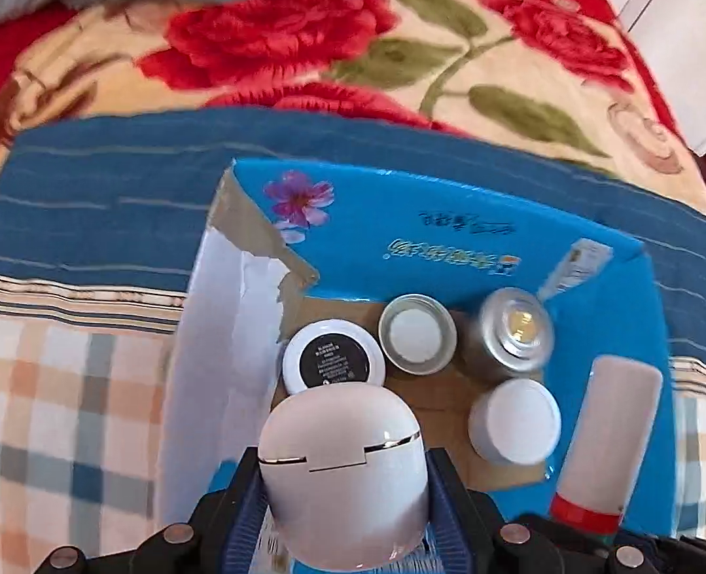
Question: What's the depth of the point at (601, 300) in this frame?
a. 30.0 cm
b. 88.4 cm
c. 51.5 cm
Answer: a. 30.0 cm

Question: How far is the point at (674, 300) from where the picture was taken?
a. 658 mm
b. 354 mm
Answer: b. 354 mm

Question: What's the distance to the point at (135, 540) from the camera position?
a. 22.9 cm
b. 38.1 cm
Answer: a. 22.9 cm

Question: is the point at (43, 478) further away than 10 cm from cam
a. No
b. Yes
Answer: b. Yes

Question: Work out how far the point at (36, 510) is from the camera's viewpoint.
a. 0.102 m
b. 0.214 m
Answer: b. 0.214 m

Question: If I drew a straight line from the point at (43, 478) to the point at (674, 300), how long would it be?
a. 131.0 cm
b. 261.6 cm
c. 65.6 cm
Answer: c. 65.6 cm

